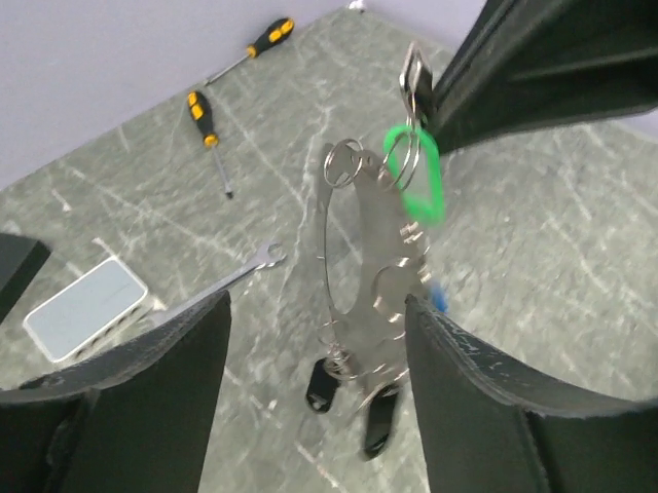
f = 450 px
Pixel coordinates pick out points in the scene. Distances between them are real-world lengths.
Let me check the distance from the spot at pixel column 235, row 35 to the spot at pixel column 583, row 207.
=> 56.5 cm
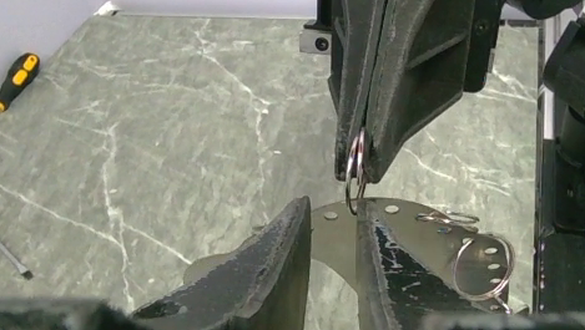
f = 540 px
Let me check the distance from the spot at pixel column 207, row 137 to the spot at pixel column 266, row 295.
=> 58.3 cm
